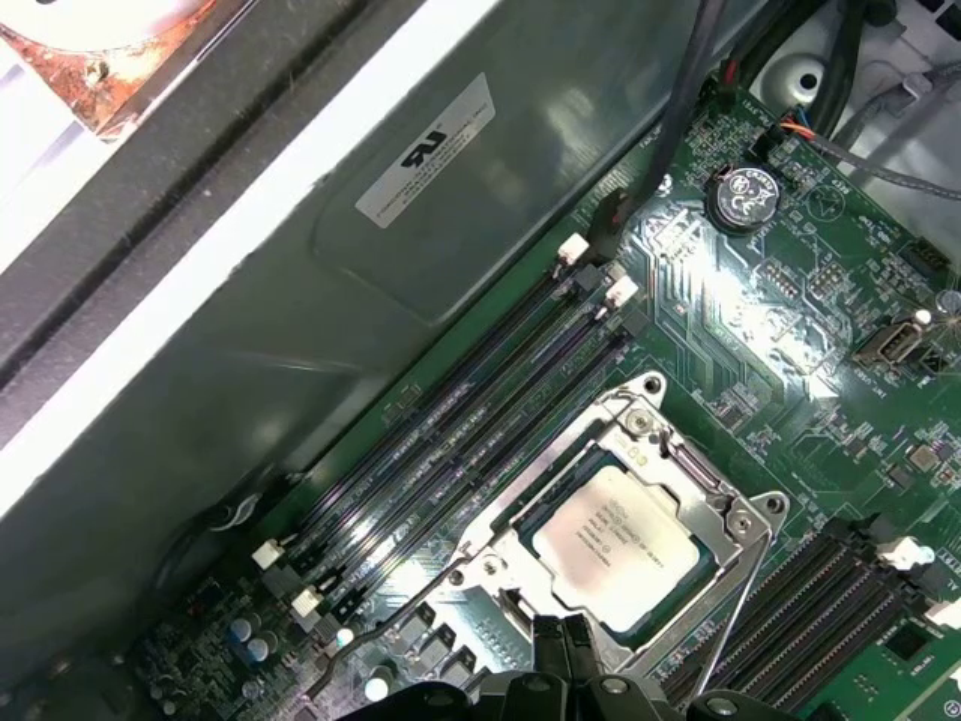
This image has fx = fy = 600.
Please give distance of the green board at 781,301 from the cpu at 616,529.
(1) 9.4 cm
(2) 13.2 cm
(1)
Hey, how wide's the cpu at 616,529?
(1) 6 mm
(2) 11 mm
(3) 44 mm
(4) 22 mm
(3)
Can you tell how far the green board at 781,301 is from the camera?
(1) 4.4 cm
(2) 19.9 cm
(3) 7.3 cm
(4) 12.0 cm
(2)
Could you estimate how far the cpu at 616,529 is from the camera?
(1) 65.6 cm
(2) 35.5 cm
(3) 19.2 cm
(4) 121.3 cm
(3)
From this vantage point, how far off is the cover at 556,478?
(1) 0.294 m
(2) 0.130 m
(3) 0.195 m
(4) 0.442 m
(3)
